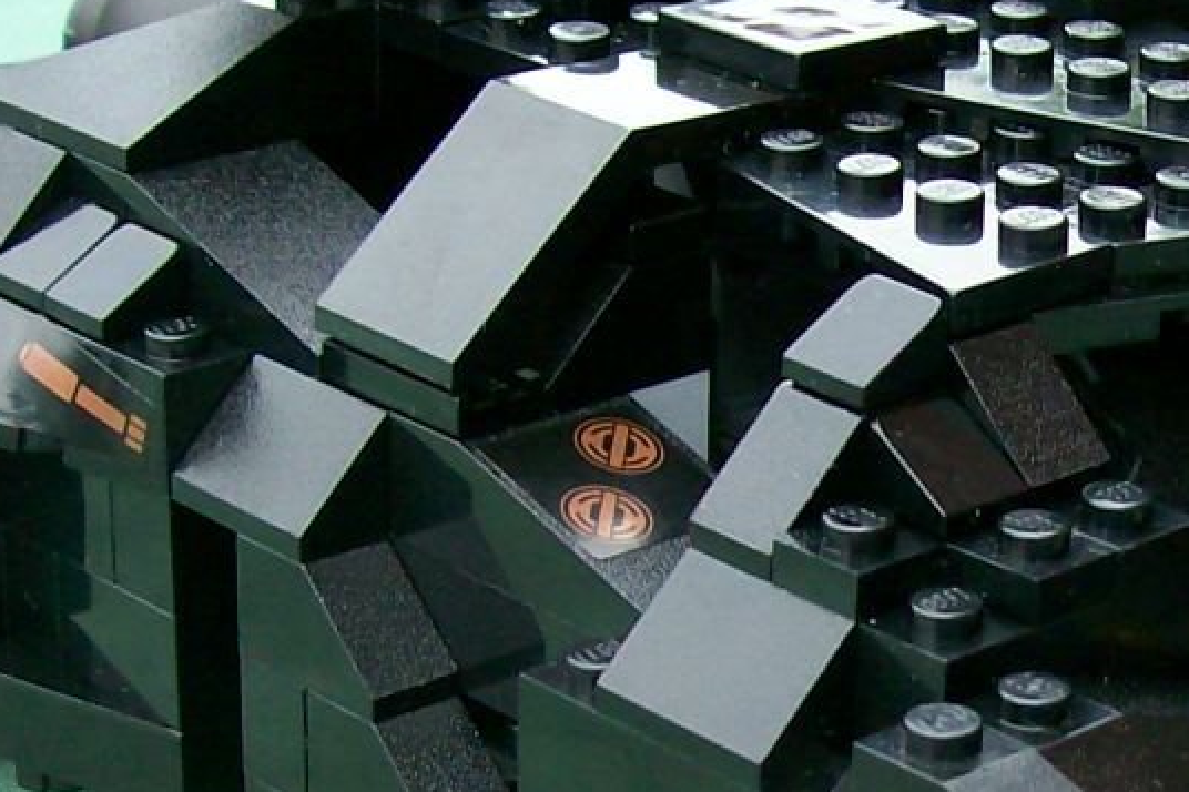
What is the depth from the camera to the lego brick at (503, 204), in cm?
27.8
